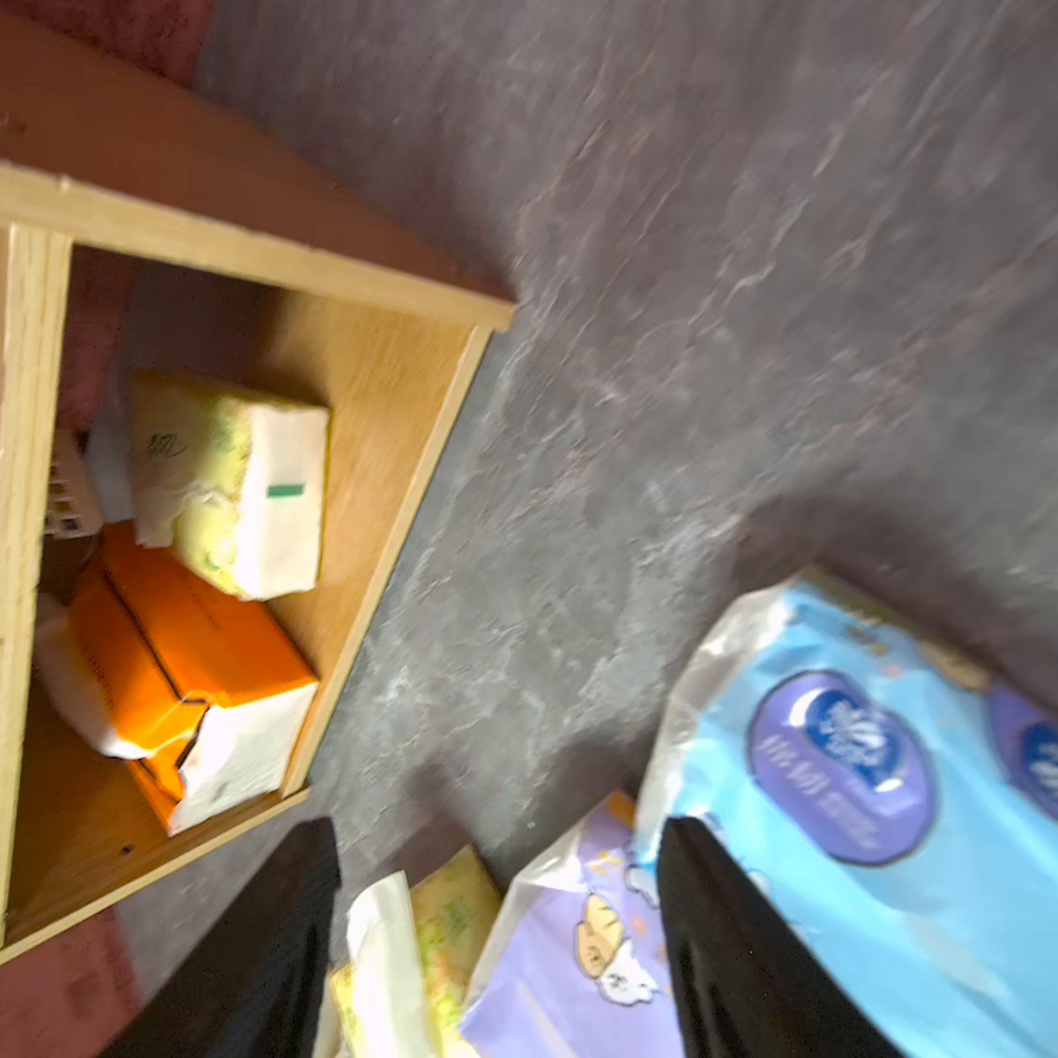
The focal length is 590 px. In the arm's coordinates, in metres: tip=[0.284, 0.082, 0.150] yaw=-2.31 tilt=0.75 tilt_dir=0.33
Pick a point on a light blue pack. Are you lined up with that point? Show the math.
Light blue pack: pixel (1024, 912)
Spot straight below the gripper: (722, 664)
Offset right in the image ≈ 0.072 m
Offset up in the image ≈ -0.042 m
Image right, in the arm's axes = (cos(yaw), sin(yaw)) = (cos(-2.31), sin(-2.31)) = (-0.674, -0.739)
Image up, in the arm's axes = (-sin(yaw), cos(yaw)) = (0.739, -0.674)
Move = offset right × image right + offset up × image up = 0.072 × (-0.674, -0.739) + (-0.042) × (0.739, -0.674) = (-0.080, -0.025) m
Target = tip + move = (0.284, 0.082) + (-0.080, -0.025) = (0.204, 0.057) m
Length of the move = √((-0.080)² + (-0.025)²) = 0.084 m
Lined up (within 0.02 m)? 0.084 ≥ 0.02, so no
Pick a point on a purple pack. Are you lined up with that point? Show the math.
Purple pack: pixel (572, 972)
Spot straight below the gripper: (722, 664)
Offset right in the image ≈ -0.038 m
Offset up in the image ≈ -0.107 m
Image right, in the arm's axes = (cos(yaw), sin(yaw)) = (cos(-2.31), sin(-2.31)) = (-0.674, -0.739)
Image up, in the arm's axes = (-sin(yaw), cos(yaw)) = (0.739, -0.674)
Move = offset right × image right + offset up × image up = -0.038 × (-0.674, -0.739) + (-0.107) × (0.739, -0.674) = (-0.053, 0.100) m
Target = tip + move = (0.284, 0.082) + (-0.053, 0.100) = (0.231, 0.182) m
Length of the move = √((-0.053)² + 0.100²) = 0.113 m
Lined up (within 0.02 m)? 0.113 ≥ 0.02, so no
